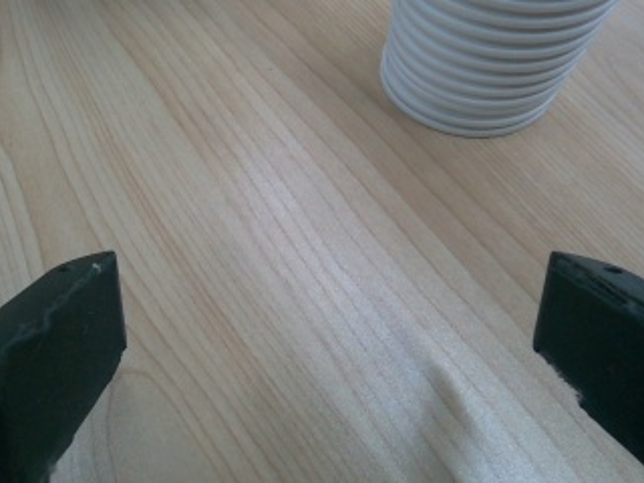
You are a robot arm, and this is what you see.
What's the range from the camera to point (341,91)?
189 mm

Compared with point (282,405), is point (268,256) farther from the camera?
Yes

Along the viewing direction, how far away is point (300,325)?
138 mm

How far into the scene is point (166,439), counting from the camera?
120 mm

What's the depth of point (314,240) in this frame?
153 mm

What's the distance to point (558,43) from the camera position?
145 mm

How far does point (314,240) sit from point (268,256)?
17 mm

